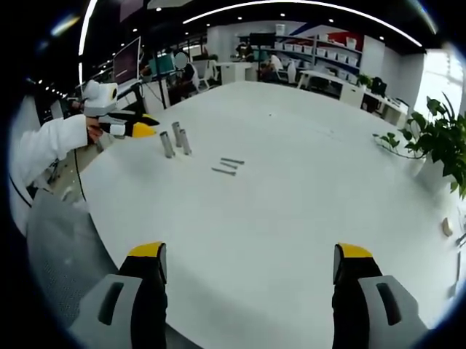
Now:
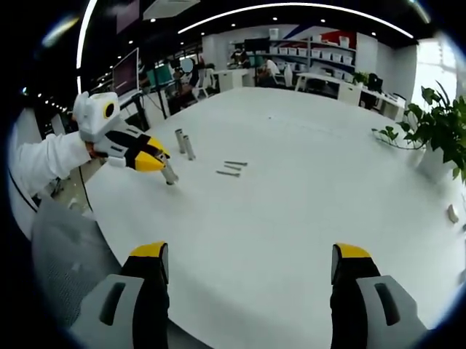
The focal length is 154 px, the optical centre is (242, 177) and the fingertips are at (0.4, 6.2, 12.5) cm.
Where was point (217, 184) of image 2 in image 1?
[212, 181]
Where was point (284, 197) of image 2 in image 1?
[280, 199]
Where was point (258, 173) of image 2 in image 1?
[255, 171]
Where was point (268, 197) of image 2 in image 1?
[264, 198]
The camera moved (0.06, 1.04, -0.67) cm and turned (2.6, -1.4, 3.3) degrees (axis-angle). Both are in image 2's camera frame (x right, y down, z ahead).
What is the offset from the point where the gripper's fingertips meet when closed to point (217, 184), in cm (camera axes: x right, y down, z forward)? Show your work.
Same point in image 1: (212, 181)
Lens distortion: small
With the camera's turn undone = (212, 181) rotated by (-2.6, 1.4, -3.3) degrees = (216, 190)
Shift in y = 190 - 184 = 6 px, too small to triangulate
Depth ~ 29.3 cm
Right of the camera = (x - centre x) * depth / focal length = (217 - 242) * 29.3 / 154 = -4.8 cm
Down from the camera = (y - centre y) * depth / focal length = (184 - 177) * 29.3 / 154 = 1.3 cm
From the fingertips = (right, down, depth) - fingertips = (-4.8, 1.3, 29.3) - (0.4, 6.2, 12.5) = (-5.2, -4.9, 16.8) cm
Between the fingers? no
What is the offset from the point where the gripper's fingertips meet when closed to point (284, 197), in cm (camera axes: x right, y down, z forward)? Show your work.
Same point in image 1: (280, 199)
Lens distortion: small
With the camera's turn undone = (280, 199) rotated by (-2.6, 1.4, -3.3) degrees = (286, 204)
Shift in y = 204 - 197 = 7 px, too small to triangulate
Depth ~ 25.7 cm
Right of the camera ~ 7.2 cm
Down from the camera ~ 3.4 cm
From the fingertips = (right, down, depth) - fingertips = (7.2, 3.4, 25.7) - (0.4, 6.2, 12.5) = (6.8, -2.8, 13.2) cm
Between the fingers? no
